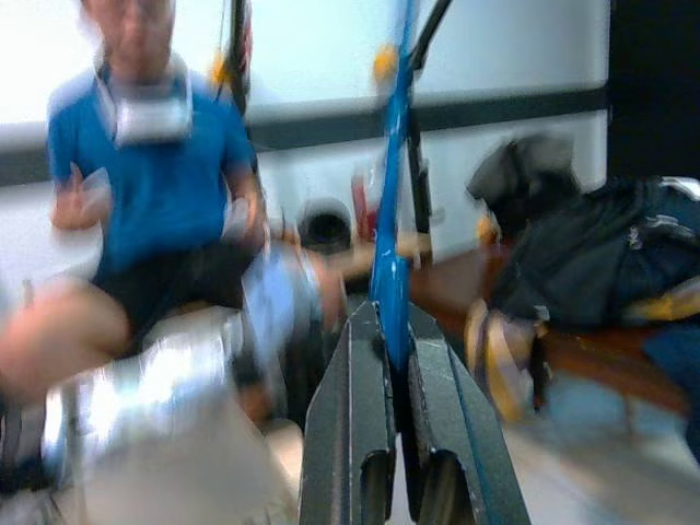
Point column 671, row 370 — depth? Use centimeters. That's 62.1 centimeters.
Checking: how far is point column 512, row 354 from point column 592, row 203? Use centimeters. About 36.9 centimeters apart.
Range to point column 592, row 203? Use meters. The camera is 0.906 meters from point column 592, row 203.
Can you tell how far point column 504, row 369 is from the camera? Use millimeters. Close to 802 millimeters.
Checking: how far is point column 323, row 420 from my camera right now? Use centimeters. I'd say 7.3 centimeters.
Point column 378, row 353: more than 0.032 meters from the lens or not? yes
